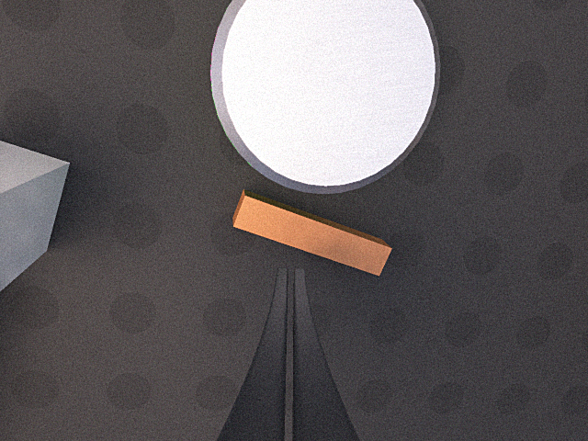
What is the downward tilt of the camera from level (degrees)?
Approximately 72°
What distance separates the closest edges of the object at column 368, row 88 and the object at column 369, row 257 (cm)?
Approximately 1 centimetre
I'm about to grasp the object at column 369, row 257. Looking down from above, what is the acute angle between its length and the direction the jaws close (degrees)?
Approximately 21°
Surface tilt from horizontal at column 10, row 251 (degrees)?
Approximately 90°
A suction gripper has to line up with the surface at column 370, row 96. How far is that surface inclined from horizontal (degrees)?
Approximately 0°
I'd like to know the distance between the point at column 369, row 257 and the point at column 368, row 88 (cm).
Approximately 8 centimetres
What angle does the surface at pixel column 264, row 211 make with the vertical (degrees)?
Approximately 90°
